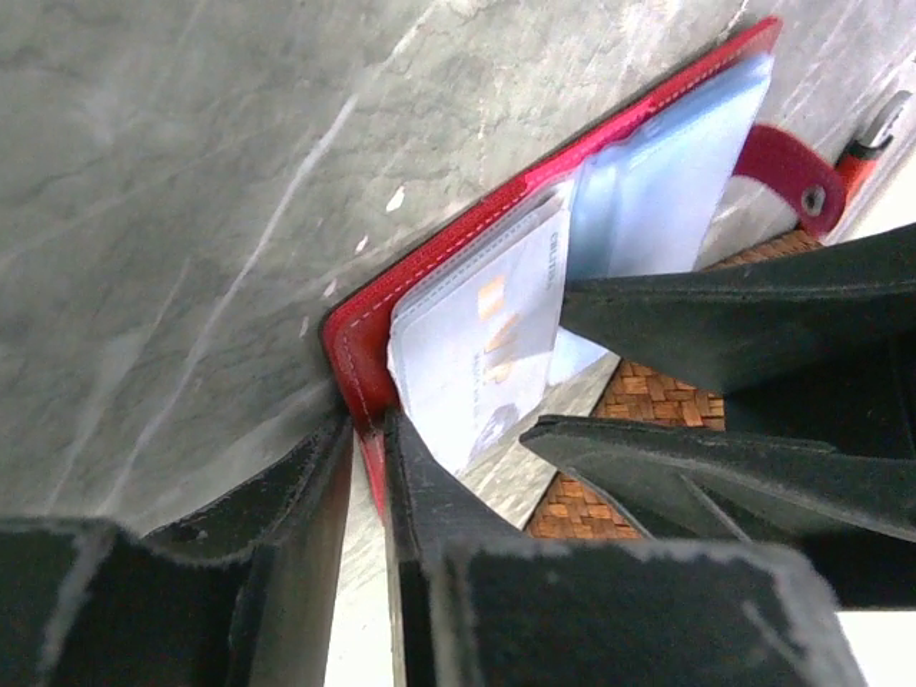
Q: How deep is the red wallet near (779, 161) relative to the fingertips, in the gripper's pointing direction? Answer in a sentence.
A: The red wallet near (779, 161) lies ahead of the gripper tips, along the gripper axis, by 9.1 cm.
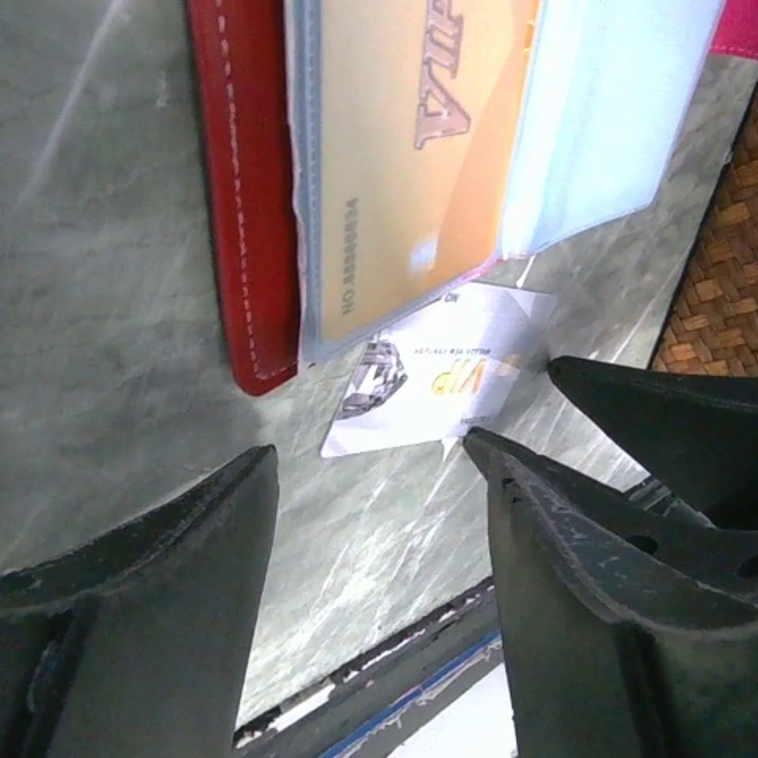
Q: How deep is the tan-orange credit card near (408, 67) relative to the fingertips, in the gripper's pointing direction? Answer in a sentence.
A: The tan-orange credit card near (408, 67) lies ahead of the gripper tips, along the gripper axis, by 3.2 cm.
